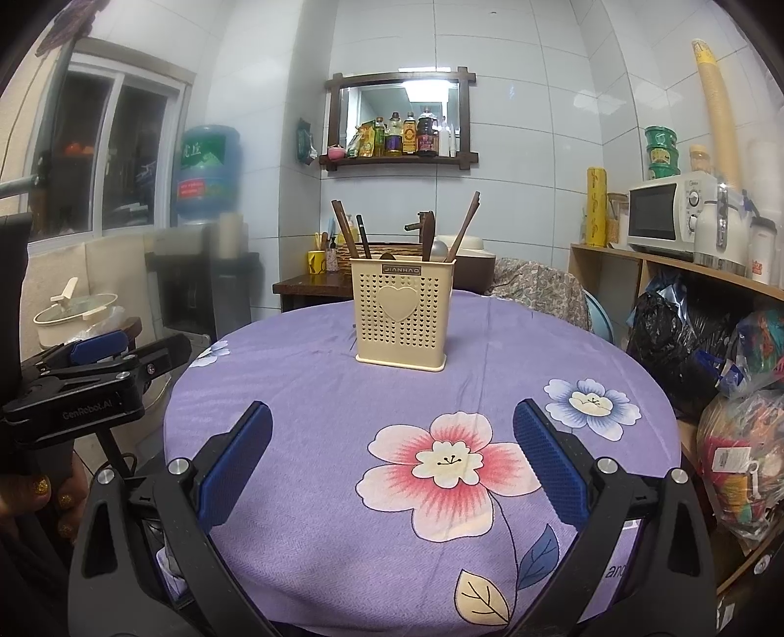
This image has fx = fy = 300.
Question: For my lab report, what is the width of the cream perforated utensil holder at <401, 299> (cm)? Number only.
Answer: 13.0

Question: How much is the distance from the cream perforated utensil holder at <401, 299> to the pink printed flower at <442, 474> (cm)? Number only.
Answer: 23.6

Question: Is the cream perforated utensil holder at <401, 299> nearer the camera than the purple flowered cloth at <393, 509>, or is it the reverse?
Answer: purple flowered cloth

